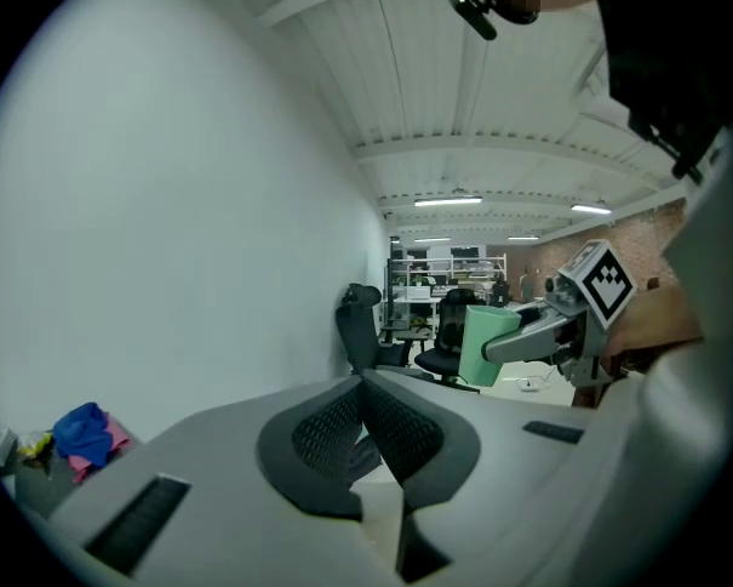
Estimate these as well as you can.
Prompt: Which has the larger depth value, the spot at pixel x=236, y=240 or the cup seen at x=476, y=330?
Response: The spot at pixel x=236, y=240

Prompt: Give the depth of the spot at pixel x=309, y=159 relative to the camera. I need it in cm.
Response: Roughly 108.1 cm

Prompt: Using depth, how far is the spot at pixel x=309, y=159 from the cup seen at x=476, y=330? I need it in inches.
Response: Roughly 56.8 in

